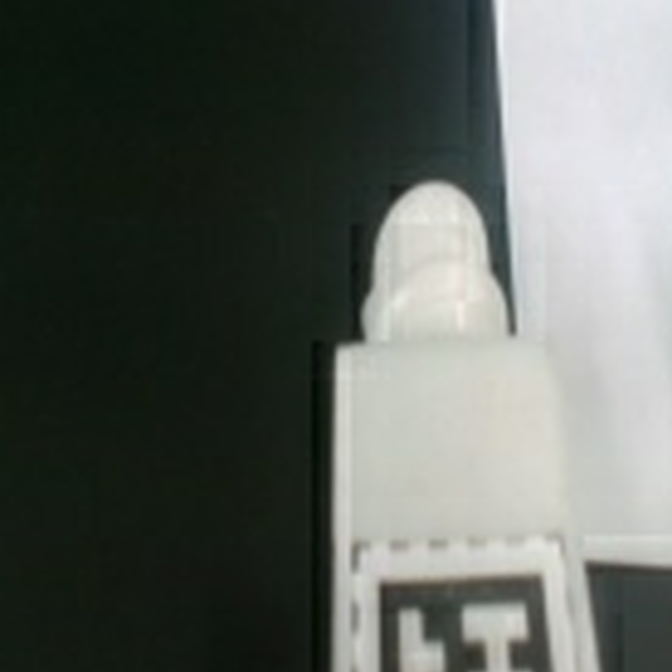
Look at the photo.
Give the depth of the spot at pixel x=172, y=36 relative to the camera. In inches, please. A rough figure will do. Approx. 8in
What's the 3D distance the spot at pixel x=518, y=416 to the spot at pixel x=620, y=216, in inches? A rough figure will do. Approx. 3in
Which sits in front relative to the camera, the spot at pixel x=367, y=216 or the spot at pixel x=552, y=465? The spot at pixel x=552, y=465
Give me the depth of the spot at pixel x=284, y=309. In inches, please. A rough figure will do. Approx. 6in
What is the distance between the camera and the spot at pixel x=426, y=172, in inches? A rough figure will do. Approx. 7in
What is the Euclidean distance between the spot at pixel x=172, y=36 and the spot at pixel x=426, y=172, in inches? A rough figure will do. Approx. 3in
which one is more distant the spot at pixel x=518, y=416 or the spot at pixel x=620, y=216 The spot at pixel x=620, y=216
